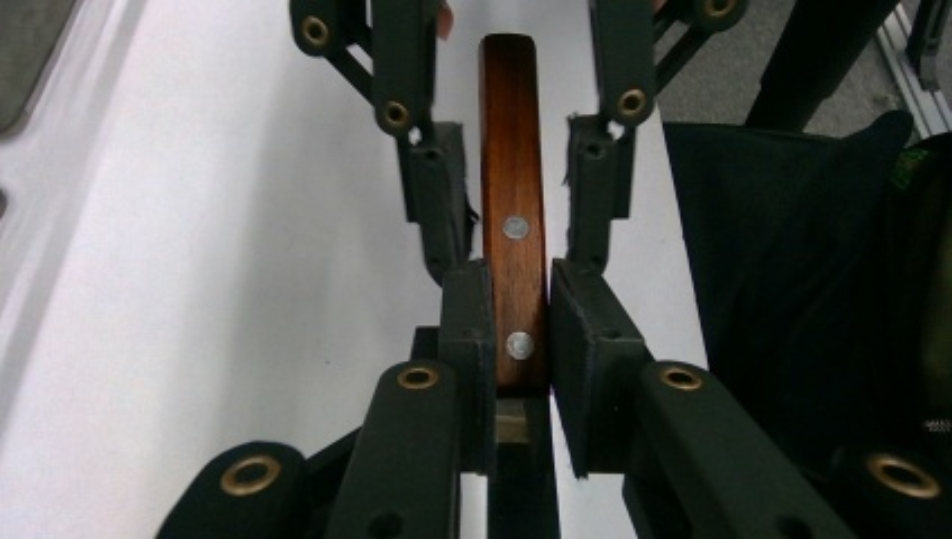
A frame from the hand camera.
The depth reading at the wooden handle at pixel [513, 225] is 4 in.
